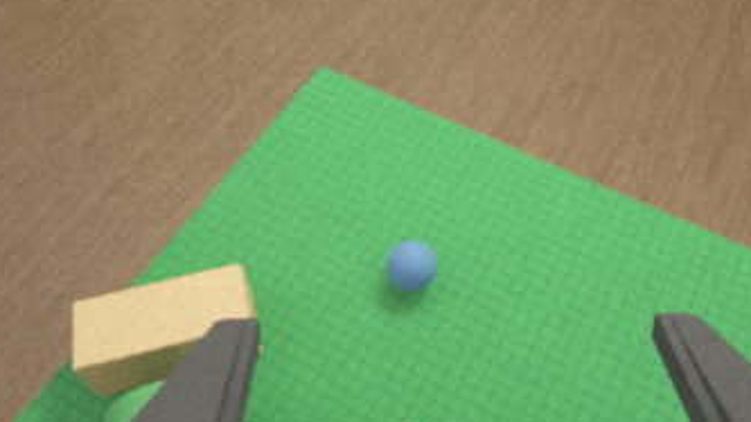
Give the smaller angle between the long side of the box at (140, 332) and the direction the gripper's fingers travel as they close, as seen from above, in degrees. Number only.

14

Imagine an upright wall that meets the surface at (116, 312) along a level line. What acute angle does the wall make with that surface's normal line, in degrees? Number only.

0

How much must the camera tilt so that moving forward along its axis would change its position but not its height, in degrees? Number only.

58

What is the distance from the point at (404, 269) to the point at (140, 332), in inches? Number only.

6

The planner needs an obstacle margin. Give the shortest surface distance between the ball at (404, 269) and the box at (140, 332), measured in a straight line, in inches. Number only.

3

